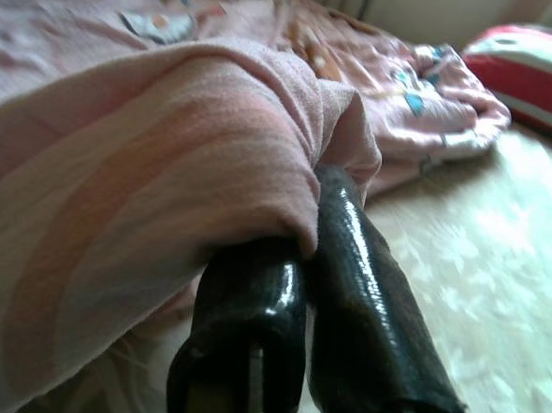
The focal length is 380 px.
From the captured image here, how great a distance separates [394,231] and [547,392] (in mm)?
210

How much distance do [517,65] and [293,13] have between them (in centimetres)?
57.7

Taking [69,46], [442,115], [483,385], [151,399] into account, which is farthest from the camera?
[442,115]

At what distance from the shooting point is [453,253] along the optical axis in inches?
18.29

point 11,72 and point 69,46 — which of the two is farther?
point 69,46

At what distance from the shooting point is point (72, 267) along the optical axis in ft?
0.213

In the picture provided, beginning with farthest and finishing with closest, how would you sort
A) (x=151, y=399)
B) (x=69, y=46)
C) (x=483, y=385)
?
(x=69, y=46), (x=483, y=385), (x=151, y=399)

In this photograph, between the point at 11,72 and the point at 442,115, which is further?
the point at 442,115

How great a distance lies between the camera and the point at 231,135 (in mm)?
60

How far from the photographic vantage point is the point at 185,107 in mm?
64

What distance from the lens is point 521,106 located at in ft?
2.937

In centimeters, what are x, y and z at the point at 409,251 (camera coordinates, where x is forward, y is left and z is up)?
(44.2, -15.8, -5.4)

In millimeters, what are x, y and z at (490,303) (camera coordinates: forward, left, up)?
(415, -239, -108)

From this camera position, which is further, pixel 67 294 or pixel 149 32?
pixel 149 32

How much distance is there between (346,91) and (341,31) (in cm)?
105.1

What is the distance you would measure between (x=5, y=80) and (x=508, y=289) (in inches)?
25.26

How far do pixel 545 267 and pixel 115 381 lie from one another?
1.747ft

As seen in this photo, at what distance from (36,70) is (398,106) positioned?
485 millimetres

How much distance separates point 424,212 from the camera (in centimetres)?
51.5

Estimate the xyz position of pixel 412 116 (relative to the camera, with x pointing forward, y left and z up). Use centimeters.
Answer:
(54.7, -20.1, 13.4)

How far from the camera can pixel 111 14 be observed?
23.34 inches

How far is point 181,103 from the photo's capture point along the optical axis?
0.213 feet

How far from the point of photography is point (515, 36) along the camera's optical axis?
35.43 inches
